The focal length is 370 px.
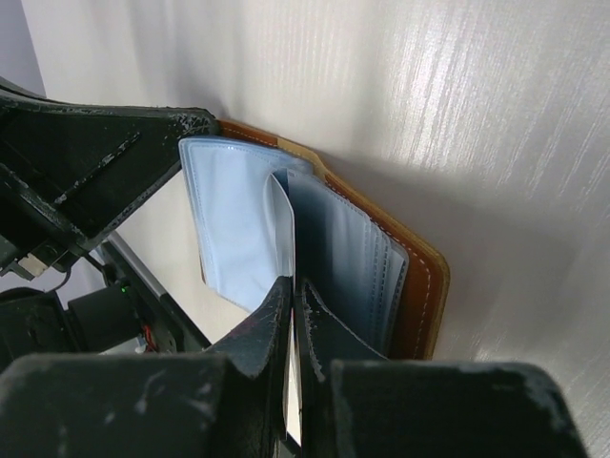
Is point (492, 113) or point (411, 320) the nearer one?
point (492, 113)

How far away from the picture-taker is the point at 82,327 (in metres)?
0.36

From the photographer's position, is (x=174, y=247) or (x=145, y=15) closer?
(x=145, y=15)

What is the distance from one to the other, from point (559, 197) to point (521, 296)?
0.03 m

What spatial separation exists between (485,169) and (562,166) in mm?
17

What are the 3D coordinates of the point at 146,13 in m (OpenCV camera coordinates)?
(-0.091, -0.126, 0.212)

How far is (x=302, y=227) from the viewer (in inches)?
5.77

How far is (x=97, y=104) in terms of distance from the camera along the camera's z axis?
13.15 inches

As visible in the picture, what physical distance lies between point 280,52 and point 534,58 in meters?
0.09

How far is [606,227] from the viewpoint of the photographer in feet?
0.27

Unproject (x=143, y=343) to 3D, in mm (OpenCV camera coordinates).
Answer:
(-179, 124, 412)

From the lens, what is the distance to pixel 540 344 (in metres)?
0.10

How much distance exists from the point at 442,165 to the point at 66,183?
15.8 centimetres

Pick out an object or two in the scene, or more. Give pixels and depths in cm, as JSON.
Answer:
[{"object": "holder", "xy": [419, 287], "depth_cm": 12.3}, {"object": "thin pale card", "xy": [281, 215], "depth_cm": 16.0}]

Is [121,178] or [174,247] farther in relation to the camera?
[174,247]

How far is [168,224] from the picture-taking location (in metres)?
0.29

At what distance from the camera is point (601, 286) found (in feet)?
0.28

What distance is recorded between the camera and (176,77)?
20.8 centimetres
